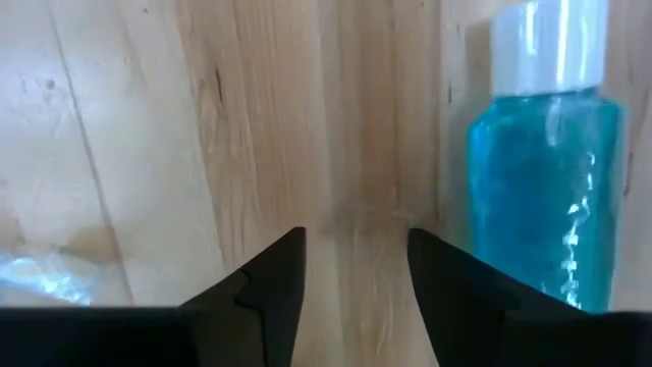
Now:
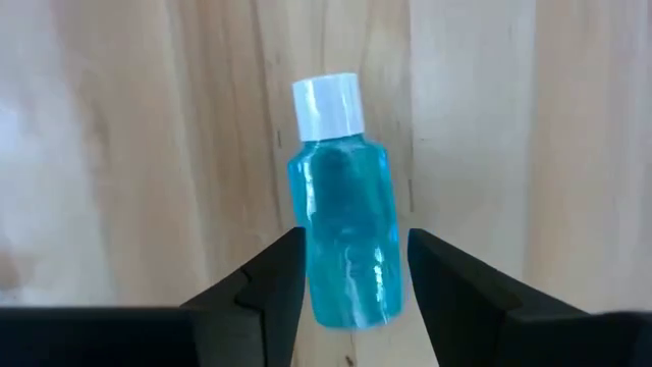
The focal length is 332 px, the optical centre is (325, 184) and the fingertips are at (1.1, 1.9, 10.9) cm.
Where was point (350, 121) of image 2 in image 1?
[587, 66]
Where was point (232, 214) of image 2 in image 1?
[375, 192]
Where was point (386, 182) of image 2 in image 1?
[614, 157]
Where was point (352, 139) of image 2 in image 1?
[581, 93]
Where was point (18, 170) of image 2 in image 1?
[119, 135]
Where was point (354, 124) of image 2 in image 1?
[591, 71]
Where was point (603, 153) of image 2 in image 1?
out of view
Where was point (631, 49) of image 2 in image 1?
out of view
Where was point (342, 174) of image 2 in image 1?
[552, 143]
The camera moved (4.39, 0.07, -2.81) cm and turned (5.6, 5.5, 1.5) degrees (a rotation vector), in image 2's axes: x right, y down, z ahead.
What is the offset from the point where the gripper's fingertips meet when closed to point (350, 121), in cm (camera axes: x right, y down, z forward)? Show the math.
Match in image 1: (587, 66)
Lens distortion: small
With the camera's turn undone = (587, 66) rotated by (-5.6, -5.5, -1.5) degrees = (530, 102)
Disparity in x = 530 - 350 = 180 px
Pixels from centre = 530 - 325 = 205 px
Depth = (focal length · move right - pixels from centre · move ahead) / disparity = (332 · 4.39 - 205 · (-2.81)) / 180 = (1457.48 - (-576.05)) / 180 = 2033.53 / 180 = 11.3 cm
Right of the camera = (x - centre x) · depth / focal length = (350 - 325) · 11.3 / 332 = 0.9 cm
Down from the camera = (y - centre y) · depth / focal length = (121 - 184) · 11.3 / 332 = -2.1 cm
Offset = (right, down, depth) - fingertips = (0.9, -2.1, 11.3) - (1.1, 1.9, 10.9) = (-0.2, -4.0, 0.4) cm
Would closing now pinch that exact spot? no
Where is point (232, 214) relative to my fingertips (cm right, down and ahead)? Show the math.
Match in image 1: (375, 192)
Lens distortion: small
With the camera's turn undone = (375, 192) rotated by (-5.6, -5.5, -1.5) degrees = (344, 224)
Disparity in x = 344 - 232 = 112 px
Pixels from centre = 344 - 325 = 19 px
Depth = (focal length · move right - pixels from centre · move ahead) / disparity = (332 · 4.39 - 19 · (-2.81)) / 112 = (1457.48 - (-53.39)) / 112 = 1510.87 / 112 = 13.5 cm
Right of the camera = (x - centre x) · depth / focal length = (232 - 325) · 13.5 / 332 = -3.8 cm
Down from the camera = (y - centre y) · depth / focal length = (214 - 184) · 13.5 / 332 = 1.2 cm
Offset = (right, down, depth) - fingertips = (-3.8, 1.2, 13.5) - (1.1, 1.9, 10.9) = (-4.9, -0.7, 2.6) cm
Would closing now pinch that exact spot? no
